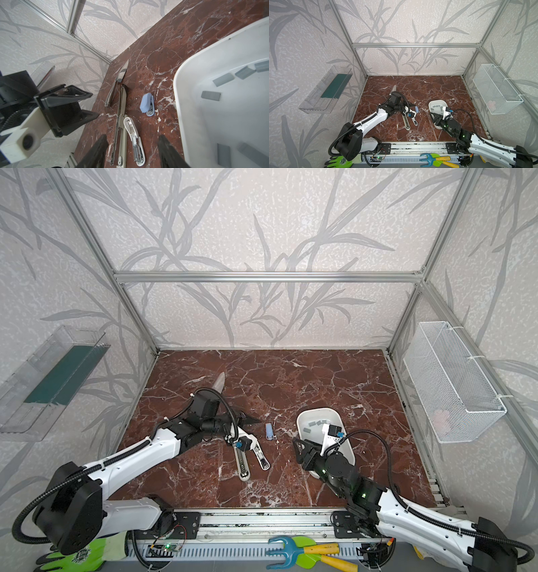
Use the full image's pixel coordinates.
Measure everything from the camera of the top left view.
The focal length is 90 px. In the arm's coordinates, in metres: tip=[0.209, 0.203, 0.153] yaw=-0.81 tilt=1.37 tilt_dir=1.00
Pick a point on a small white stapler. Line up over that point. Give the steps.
Small white stapler: pixel (134, 139)
Where the gripper would land: (193, 158)
Offset right in the image ≈ -0.124 m
Offset up in the image ≈ 0.053 m
Image right, in the arm's axes = (cos(yaw), sin(yaw)) = (cos(-0.81), sin(-0.81)) = (0.689, -0.724)
Image up, in the arm's axes = (-sin(yaw), cos(yaw)) = (0.724, 0.689)
Move = offset right × image right + offset up × image up = -0.124 × (0.689, -0.724) + 0.053 × (0.724, 0.689) = (-0.047, 0.126) m
Target = tip + move = (0.209, 0.203) + (-0.047, 0.126) = (0.162, 0.329) m
Length of the move = √((-0.047)² + 0.126²) = 0.134 m
Lined up before moving (within 0.02 m)? 0.134 ≥ 0.02, so no
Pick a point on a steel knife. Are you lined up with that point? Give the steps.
Steel knife: pixel (121, 74)
Where the gripper would land: (193, 158)
Offset right in the image ≈ -0.205 m
Offset up in the image ≈ 0.382 m
Image right, in the arm's axes = (cos(yaw), sin(yaw)) = (cos(-0.81), sin(-0.81)) = (0.689, -0.724)
Image up, in the arm's axes = (-sin(yaw), cos(yaw)) = (0.724, 0.689)
Move = offset right × image right + offset up × image up = -0.205 × (0.689, -0.724) + 0.382 × (0.724, 0.689) = (0.135, 0.412) m
Target = tip + move = (0.209, 0.203) + (0.135, 0.412) = (0.344, 0.615) m
Length of the move = √(0.135² + 0.412²) = 0.434 m
Lined up (within 0.02 m)? 0.434 ≥ 0.02, so no
